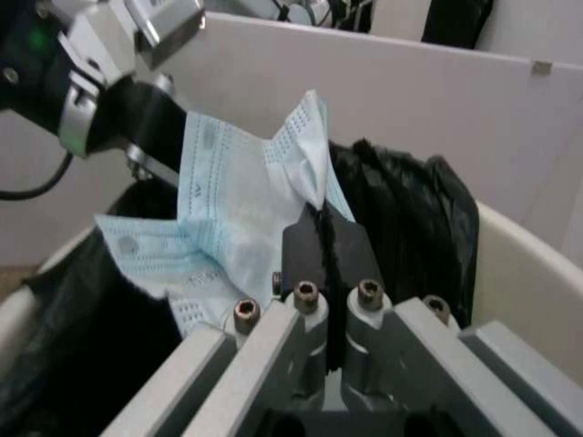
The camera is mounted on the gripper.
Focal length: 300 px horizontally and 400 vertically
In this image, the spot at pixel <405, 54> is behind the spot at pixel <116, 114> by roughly 14.5 inches.
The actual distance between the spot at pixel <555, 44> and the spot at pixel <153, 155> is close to 37.8 inches.
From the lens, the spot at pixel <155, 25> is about 6.8 inches away.
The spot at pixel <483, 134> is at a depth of 24.9 inches.
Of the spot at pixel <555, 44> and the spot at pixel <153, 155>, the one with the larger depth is the spot at pixel <555, 44>.
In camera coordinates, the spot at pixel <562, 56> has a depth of 27.8 inches.
